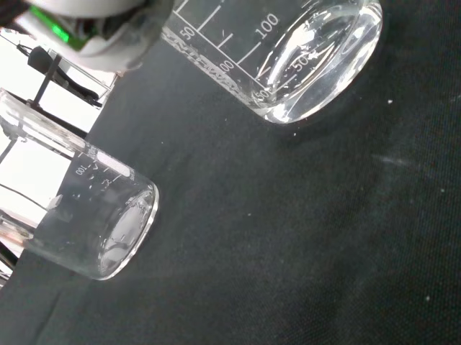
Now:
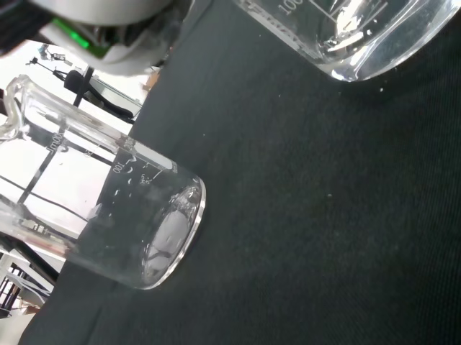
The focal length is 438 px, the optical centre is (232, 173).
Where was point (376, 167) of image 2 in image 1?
[281, 197]
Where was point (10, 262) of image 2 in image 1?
out of view
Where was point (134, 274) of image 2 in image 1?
[91, 266]
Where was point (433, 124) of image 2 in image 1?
[321, 170]
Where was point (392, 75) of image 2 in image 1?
[303, 124]
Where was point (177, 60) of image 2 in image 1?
[146, 58]
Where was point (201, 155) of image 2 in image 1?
[158, 161]
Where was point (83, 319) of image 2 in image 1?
[43, 302]
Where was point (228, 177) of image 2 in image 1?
[178, 186]
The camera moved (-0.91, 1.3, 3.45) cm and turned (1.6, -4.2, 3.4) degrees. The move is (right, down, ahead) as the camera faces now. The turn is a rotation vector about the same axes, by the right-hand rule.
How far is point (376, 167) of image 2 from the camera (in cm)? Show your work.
In image 1: (281, 197)
Lens distortion: small
With the camera's turn undone = (281, 197) rotated by (-1.6, 4.2, -3.4) degrees = (316, 206)
Shift in x = 316 - 376 = -60 px
Pixels from centre = 316 - 232 = 84 px
Depth = (focal length * move right - pixels from centre * move ahead) / shift = (438 * (-0.91) - 84 * 3.45) / (-60) = (-398.58 - 289.8) / (-60) = -688.38 / (-60) = 11.5 cm
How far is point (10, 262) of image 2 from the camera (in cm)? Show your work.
In image 1: out of view, so can't triangulate
Depth ≈ 218.3 cm
